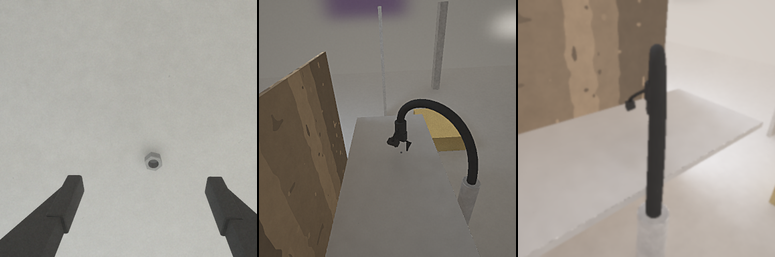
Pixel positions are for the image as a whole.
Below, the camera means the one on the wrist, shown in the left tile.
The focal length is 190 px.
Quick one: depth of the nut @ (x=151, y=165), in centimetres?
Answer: 15.9 centimetres
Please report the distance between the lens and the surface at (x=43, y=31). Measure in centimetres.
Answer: 12.7 centimetres
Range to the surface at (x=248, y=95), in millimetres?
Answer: 129 millimetres
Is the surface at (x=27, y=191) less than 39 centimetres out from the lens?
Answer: Yes
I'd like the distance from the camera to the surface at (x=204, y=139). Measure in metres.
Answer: 0.147 metres
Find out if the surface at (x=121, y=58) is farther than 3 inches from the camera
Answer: Yes
